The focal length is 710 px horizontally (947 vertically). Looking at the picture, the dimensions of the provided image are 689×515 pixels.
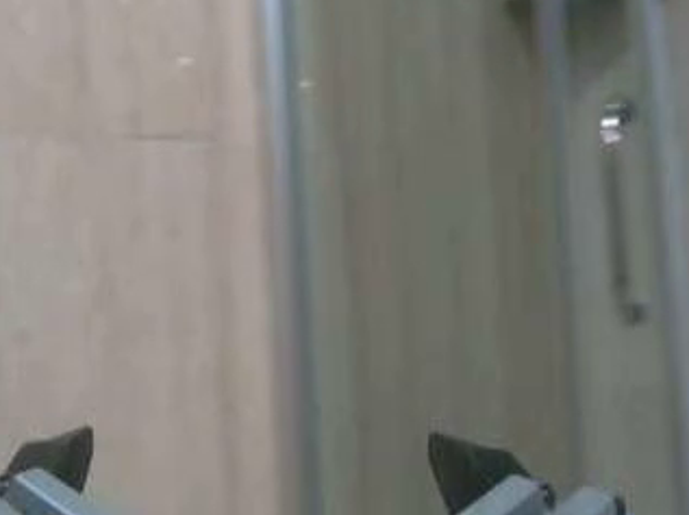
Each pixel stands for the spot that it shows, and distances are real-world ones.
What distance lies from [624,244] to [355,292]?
32.2 cm

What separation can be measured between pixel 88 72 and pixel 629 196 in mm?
561

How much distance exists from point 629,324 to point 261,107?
0.48 metres

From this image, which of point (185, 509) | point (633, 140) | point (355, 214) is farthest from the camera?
point (355, 214)

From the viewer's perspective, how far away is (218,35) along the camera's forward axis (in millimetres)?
903

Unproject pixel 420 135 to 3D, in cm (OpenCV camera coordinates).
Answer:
(8.4, -10.7, 83.5)

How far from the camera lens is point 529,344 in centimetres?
74.7

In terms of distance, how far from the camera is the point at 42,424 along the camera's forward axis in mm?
706

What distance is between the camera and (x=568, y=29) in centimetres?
71.4

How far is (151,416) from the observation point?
80.5cm

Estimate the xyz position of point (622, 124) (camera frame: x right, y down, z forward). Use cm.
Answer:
(25.3, -9.4, 70.1)

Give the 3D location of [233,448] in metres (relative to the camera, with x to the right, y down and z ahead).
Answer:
(-0.142, 0.181, 0.895)

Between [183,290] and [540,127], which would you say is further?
[183,290]

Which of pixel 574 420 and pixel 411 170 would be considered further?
pixel 411 170

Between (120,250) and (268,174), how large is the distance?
0.24 metres

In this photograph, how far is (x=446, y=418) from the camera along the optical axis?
2.680ft

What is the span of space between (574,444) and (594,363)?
0.199 ft

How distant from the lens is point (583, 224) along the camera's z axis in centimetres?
70.2

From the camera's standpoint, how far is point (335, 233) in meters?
0.93

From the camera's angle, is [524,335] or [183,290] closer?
[524,335]

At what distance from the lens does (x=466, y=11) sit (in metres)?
0.79

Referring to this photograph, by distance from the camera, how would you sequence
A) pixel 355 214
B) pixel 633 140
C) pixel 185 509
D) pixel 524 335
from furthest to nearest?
pixel 355 214, pixel 185 509, pixel 524 335, pixel 633 140

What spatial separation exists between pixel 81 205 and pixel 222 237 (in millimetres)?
201
